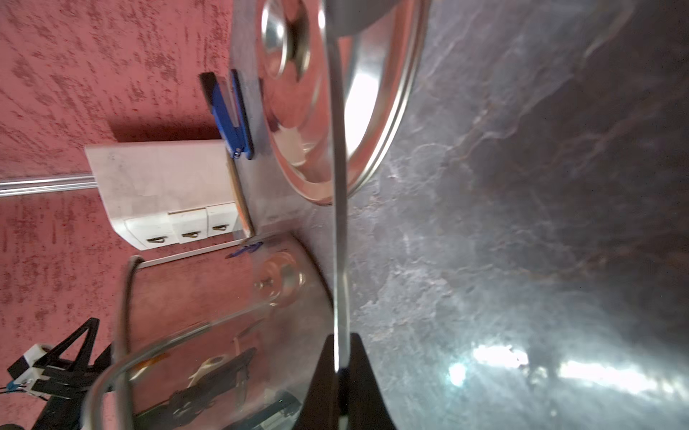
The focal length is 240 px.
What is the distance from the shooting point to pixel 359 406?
0.06m

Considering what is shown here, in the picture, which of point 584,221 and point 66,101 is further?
point 66,101

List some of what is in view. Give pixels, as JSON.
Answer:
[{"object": "metal strip", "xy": [339, 186]}]

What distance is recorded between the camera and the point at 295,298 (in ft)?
0.79

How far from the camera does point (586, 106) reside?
0.08 meters

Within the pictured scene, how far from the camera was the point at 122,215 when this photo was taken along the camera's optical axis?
0.51 metres

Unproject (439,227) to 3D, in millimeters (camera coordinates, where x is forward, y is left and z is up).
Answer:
(129, -53, -8)

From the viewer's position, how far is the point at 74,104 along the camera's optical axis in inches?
19.52

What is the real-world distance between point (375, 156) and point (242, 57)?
355 mm

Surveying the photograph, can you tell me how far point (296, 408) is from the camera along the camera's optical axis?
0.21m

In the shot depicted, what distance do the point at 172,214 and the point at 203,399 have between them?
1.607 feet

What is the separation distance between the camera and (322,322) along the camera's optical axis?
24.1 cm

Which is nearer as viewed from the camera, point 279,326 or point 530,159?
point 530,159

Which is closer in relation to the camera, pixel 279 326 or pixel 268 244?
pixel 279 326

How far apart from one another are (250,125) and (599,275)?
440 millimetres

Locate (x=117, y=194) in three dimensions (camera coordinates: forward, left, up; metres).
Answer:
(0.516, 0.477, 0.032)

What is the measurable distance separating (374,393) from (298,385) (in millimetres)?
189

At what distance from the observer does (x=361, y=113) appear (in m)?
0.16
